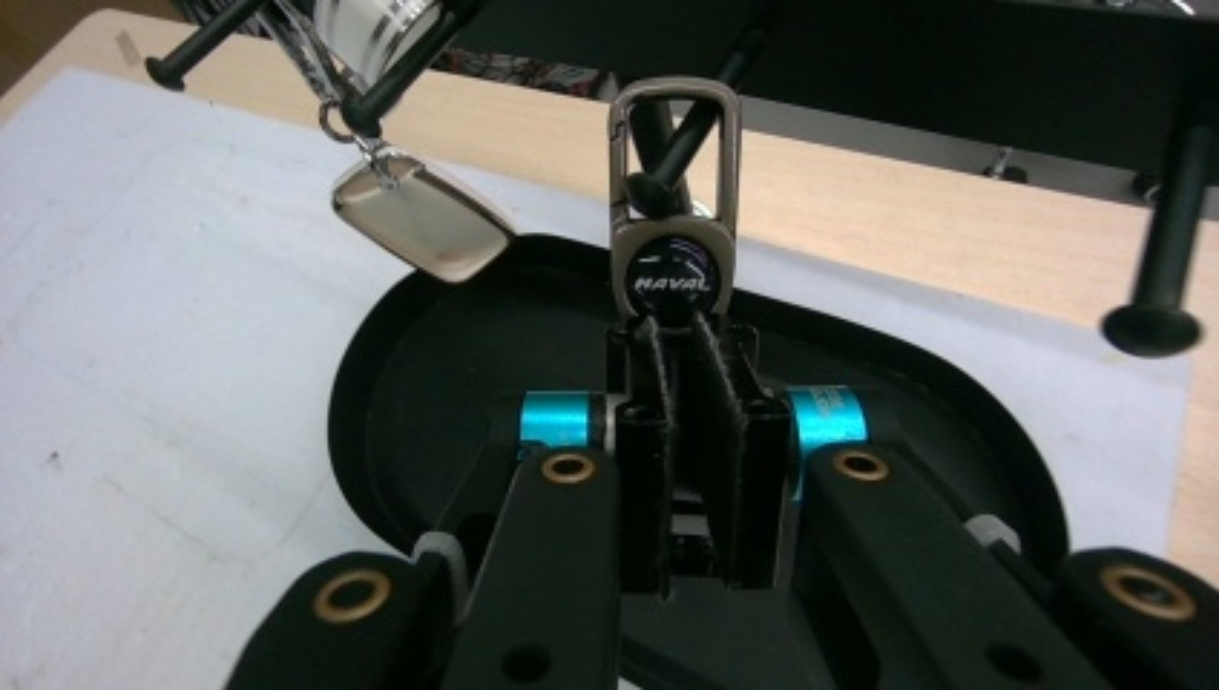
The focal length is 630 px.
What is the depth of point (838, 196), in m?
0.334
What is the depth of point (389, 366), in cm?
31.7
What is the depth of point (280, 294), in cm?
35.8
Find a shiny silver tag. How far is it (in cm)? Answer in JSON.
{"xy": [418, 211], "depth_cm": 23.5}
